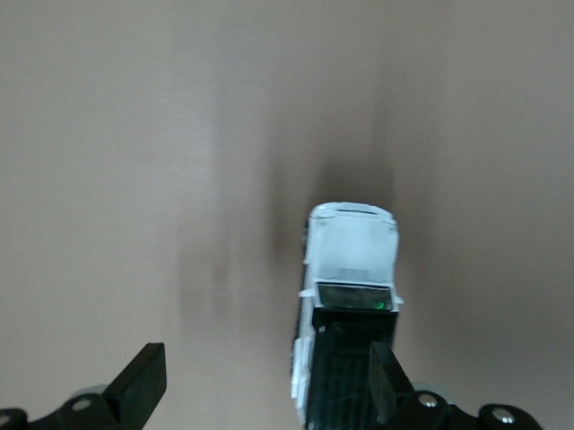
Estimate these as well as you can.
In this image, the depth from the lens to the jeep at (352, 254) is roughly 197 millimetres.
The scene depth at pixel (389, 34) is 204 millimetres.
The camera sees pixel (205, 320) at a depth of 223 millimetres.
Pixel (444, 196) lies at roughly 221 millimetres from the camera.
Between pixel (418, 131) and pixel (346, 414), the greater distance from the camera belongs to pixel (418, 131).
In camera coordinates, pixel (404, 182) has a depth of 218 millimetres.
